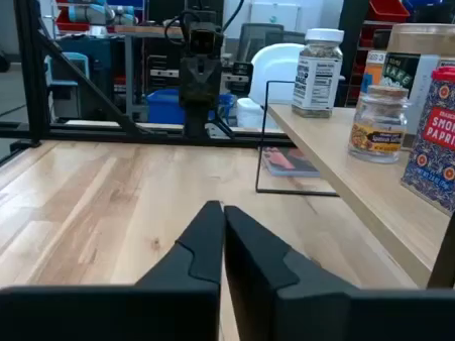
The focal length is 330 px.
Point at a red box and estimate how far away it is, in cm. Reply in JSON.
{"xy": [388, 11], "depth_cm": 428.5}
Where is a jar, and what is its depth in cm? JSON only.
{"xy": [377, 133], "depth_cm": 26.6}
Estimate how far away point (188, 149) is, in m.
0.732
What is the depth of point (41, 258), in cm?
36.5
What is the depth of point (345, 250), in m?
0.402
